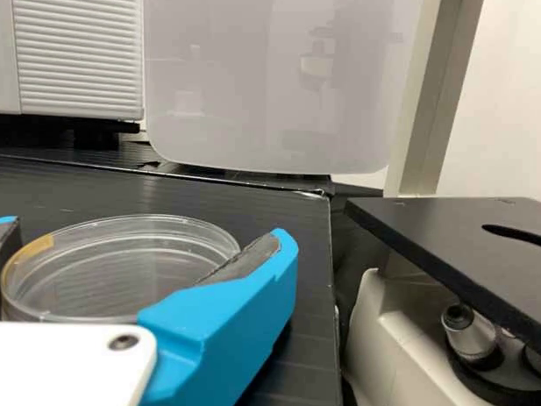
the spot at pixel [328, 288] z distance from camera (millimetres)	198
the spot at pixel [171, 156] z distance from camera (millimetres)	400
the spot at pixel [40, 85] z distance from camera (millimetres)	435
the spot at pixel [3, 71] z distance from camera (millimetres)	415
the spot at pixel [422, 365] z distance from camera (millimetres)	257
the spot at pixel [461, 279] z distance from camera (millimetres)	190
